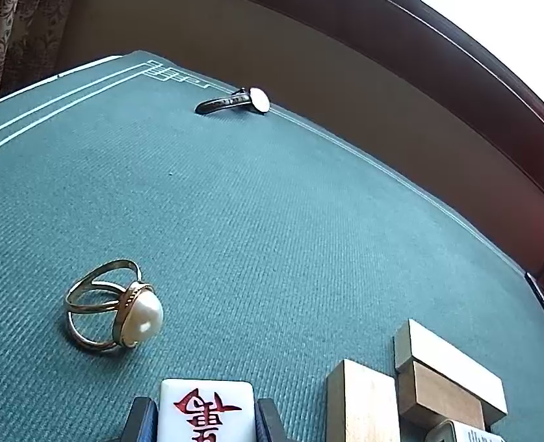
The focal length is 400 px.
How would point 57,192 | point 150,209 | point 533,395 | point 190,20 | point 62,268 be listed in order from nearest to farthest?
point 62,268 → point 57,192 → point 150,209 → point 533,395 → point 190,20

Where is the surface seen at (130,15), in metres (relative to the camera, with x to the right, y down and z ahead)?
(-0.229, -0.382, 0.623)

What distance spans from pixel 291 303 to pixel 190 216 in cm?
7.4

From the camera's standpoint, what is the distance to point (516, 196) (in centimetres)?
70.2

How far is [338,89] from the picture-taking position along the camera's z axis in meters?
0.66

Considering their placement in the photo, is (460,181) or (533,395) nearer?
(533,395)

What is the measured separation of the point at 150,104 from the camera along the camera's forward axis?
0.34 meters

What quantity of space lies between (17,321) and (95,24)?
27.21 inches

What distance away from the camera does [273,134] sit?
0.41m

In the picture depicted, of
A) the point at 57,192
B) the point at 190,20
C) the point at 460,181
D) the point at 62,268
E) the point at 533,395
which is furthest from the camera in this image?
the point at 460,181

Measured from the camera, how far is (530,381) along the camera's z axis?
288 millimetres

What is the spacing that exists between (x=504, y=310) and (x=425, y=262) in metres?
0.13

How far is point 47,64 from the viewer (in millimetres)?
636

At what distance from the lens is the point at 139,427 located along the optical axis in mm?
88

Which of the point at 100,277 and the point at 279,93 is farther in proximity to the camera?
the point at 279,93

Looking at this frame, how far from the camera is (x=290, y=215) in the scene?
27.7 centimetres

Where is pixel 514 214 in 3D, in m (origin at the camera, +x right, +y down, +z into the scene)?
(0.499, -0.039, 0.716)

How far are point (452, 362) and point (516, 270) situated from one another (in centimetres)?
44.3

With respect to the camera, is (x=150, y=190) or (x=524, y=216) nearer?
(x=150, y=190)

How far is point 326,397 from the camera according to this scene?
161mm

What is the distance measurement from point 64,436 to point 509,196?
824 mm

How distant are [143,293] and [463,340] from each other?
241 millimetres

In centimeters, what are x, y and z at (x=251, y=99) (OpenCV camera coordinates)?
(-1.9, -13.4, 42.6)
